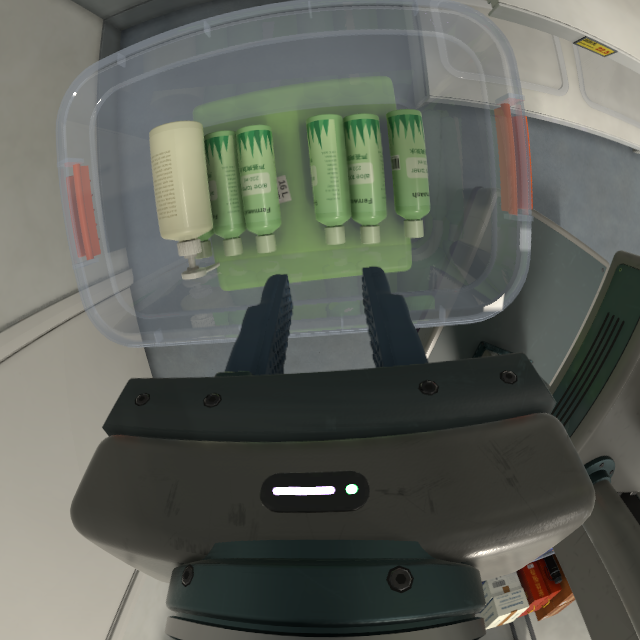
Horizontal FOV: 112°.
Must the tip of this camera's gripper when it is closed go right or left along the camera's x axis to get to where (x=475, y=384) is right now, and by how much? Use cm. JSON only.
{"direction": "right", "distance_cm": 3.3}

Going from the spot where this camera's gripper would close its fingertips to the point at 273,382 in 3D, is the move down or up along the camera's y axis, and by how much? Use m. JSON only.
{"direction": "down", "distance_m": 0.031}

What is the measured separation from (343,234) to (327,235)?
0.067 ft

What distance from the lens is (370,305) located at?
128mm

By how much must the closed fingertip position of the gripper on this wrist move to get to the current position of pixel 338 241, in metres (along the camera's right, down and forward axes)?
(0.020, -0.083, 0.242)

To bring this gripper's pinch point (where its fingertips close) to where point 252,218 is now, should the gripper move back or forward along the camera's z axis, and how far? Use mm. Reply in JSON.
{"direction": "forward", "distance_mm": 225}

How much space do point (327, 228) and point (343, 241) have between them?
26 millimetres

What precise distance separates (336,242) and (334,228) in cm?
1.8

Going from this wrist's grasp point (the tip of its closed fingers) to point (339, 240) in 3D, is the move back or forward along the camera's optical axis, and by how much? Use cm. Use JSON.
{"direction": "forward", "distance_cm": 24.2}

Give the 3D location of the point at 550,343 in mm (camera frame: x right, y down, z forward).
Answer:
(593, 60, 696)

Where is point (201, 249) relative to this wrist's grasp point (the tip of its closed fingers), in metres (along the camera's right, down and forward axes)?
(-0.148, -0.070, 0.212)

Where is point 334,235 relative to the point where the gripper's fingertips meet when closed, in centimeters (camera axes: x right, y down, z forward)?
(1.5, -9.0, 23.9)

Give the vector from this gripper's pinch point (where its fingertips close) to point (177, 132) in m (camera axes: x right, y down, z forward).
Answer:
(-0.160, -0.190, 0.132)

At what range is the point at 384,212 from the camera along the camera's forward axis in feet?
1.271

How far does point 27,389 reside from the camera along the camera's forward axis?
499 mm

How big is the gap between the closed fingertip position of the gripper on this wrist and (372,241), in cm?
26.2

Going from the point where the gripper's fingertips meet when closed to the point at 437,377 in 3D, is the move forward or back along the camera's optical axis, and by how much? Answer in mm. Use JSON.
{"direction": "back", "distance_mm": 91}

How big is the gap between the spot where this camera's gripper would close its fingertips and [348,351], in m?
0.848

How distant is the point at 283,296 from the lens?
14.3 cm

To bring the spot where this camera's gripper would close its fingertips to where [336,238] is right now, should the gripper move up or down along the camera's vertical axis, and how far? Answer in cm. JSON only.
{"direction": "up", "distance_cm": 8.7}
